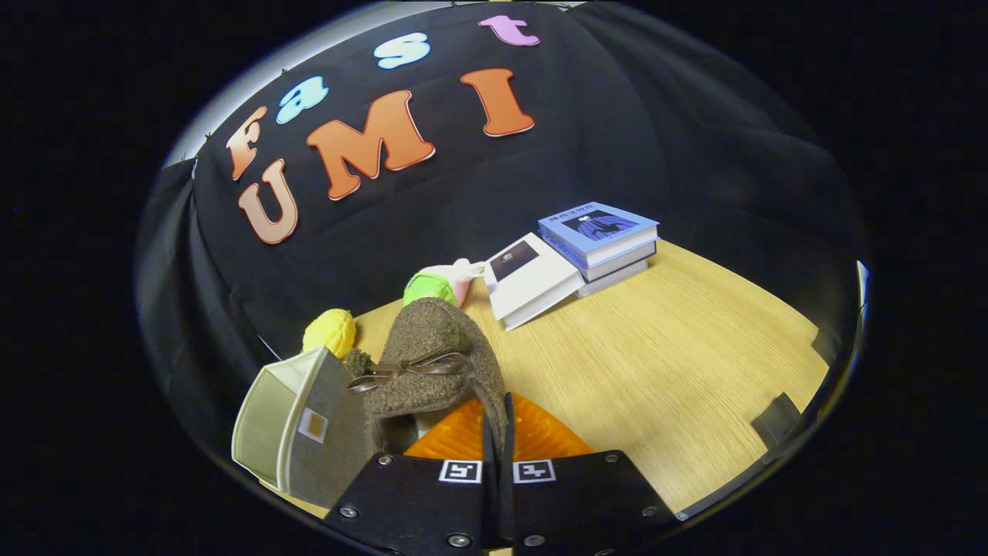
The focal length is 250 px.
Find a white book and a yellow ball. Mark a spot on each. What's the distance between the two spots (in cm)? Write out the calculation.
White book: at (533, 279), depth ~ 45.1 cm
Yellow ball: at (330, 333), depth ~ 47.7 cm
Gap in the image plane ~ 46.9 cm
Depth gap = 47.7 - 45.1 = 2.6 cm
Distance = sqrt(gap in the image plane**2 + depth gap**2) = sqrt(46.9**2 + 2.6**2) = 47.0 cm
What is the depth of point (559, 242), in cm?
49.3
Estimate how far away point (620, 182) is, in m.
0.731
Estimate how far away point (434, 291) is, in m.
0.455
